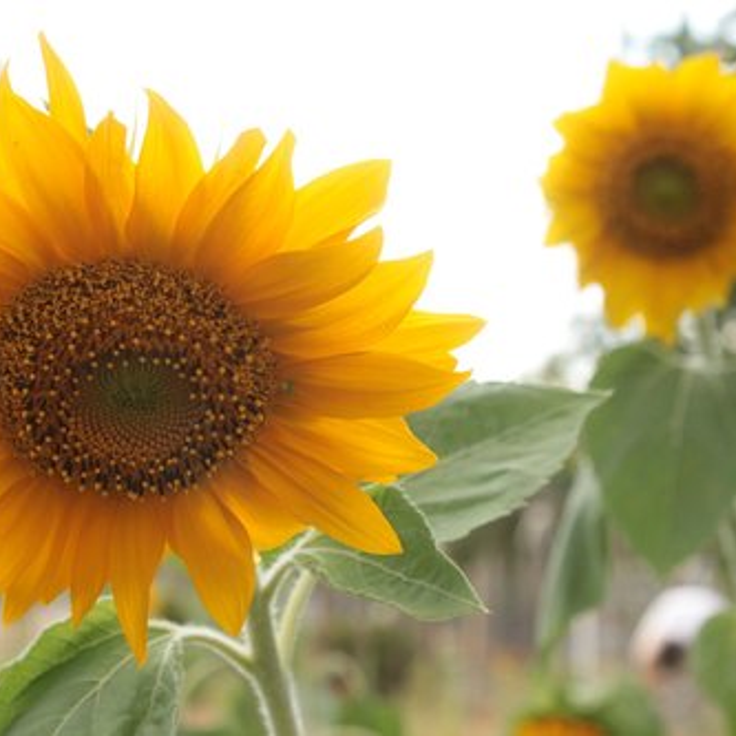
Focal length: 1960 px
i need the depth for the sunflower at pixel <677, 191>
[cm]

About 122.1 centimetres

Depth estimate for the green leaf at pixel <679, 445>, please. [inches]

About 43.4 inches

